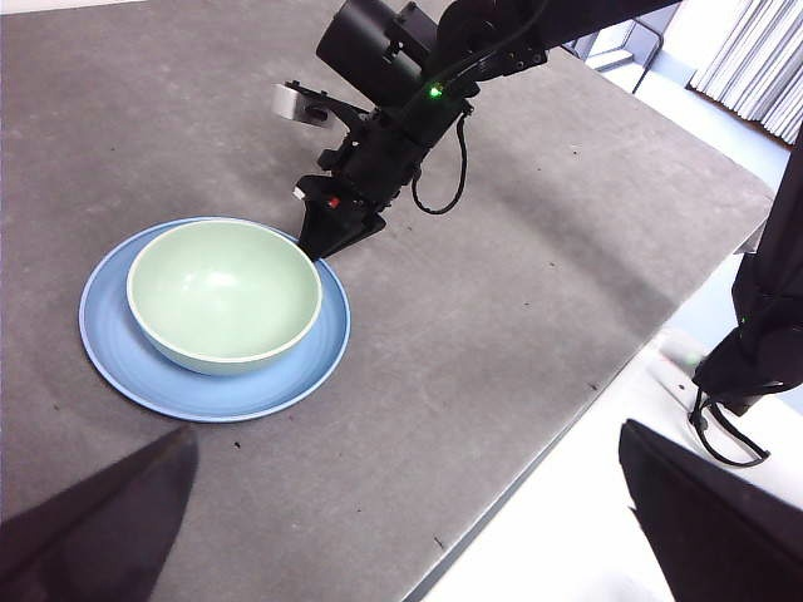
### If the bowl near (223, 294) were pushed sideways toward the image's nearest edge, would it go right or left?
left

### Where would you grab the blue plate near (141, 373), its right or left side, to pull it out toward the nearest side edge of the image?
left

